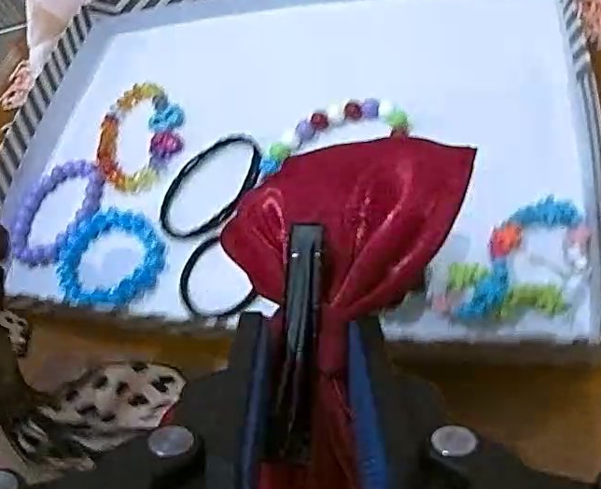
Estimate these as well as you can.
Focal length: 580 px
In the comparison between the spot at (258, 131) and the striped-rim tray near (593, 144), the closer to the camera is the striped-rim tray near (593, 144).
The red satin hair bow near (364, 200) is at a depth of 132 millimetres.
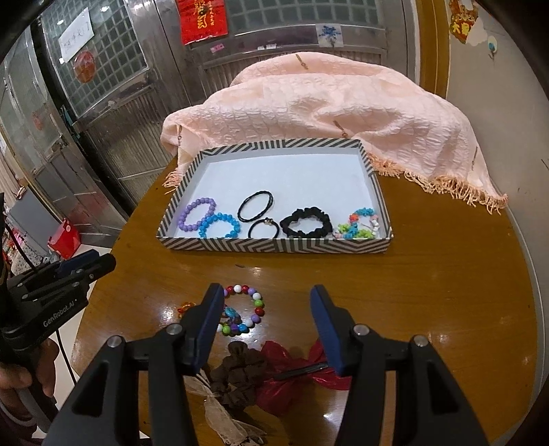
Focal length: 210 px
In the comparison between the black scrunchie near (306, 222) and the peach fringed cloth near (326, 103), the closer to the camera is the black scrunchie.
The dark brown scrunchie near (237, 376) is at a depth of 166 millimetres.
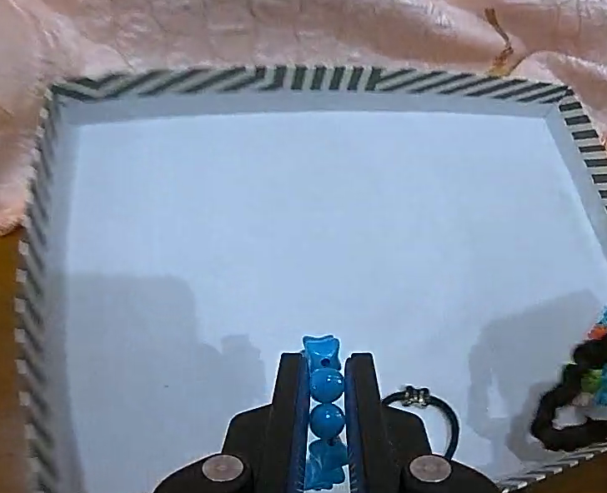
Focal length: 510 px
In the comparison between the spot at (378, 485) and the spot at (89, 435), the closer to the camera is the spot at (378, 485).
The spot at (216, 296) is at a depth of 238 millimetres.
